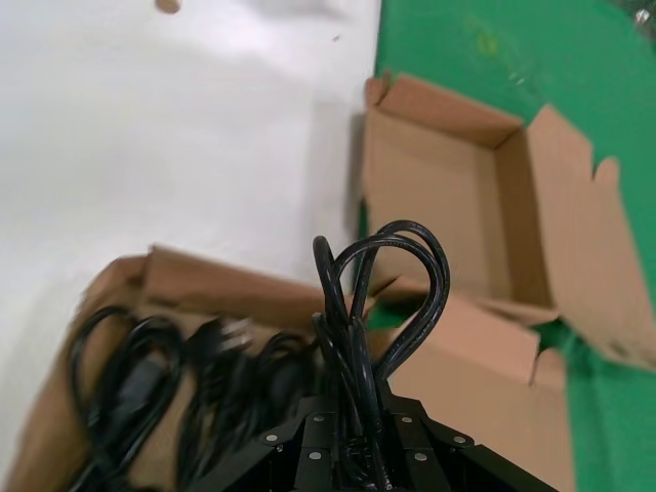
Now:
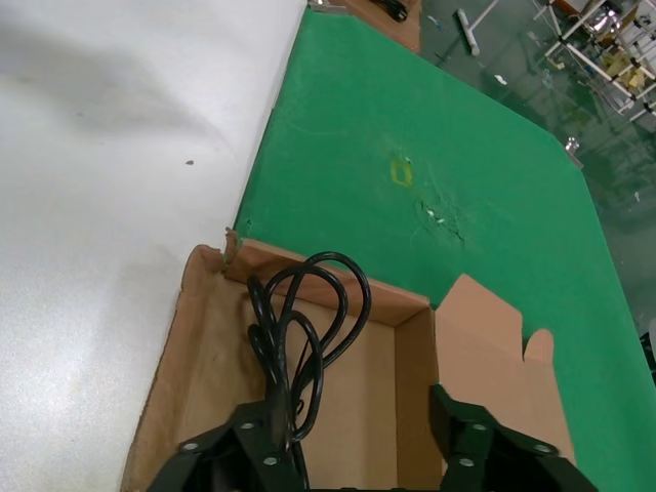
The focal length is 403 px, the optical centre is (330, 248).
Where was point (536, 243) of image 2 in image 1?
[604, 100]
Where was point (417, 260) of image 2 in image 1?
[505, 108]
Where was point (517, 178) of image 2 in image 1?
[585, 48]
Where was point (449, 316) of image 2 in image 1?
[538, 135]
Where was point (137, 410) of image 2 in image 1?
[342, 183]
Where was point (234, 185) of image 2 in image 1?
[368, 52]
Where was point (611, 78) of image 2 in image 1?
out of view
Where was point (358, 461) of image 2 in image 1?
[478, 226]
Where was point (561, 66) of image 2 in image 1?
out of view
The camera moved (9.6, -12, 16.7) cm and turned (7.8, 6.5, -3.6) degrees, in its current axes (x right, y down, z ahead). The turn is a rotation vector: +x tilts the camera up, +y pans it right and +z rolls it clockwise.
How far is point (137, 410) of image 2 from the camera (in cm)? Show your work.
Match in image 1: (342, 183)
Lens distortion: small
With the camera's turn undone = (342, 183) rotated by (-7.8, -6.5, 3.6) degrees = (299, 238)
Parallax in y = 238 - 410 = -172 px
Pixels from centre = 238 - 248 = -10 px
Depth = (focal length * move down - pixels from centre * move ahead) / parallax = (403 * (-12) - (-10) * 16.7) / (-172) = (-4836 - (-167)) / (-172) = -4669 / (-172) = 27.1 cm
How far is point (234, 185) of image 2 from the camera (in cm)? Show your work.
Match in image 1: (368, 52)
Lens distortion: small
With the camera's turn undone = (368, 52) rotated by (-7.8, -6.5, 3.6) degrees = (331, 118)
Parallax in x = 331 - 234 = 97 px
Pixels from centre = 331 - 330 = 1 px
Depth = (focal length * move right - pixels from centre * move ahead) / parallax = (403 * 9.6 - 1 * 16.7) / 97 = (3868.8 - 16.7) / 97 = 3852.1 / 97 = 39.7 cm
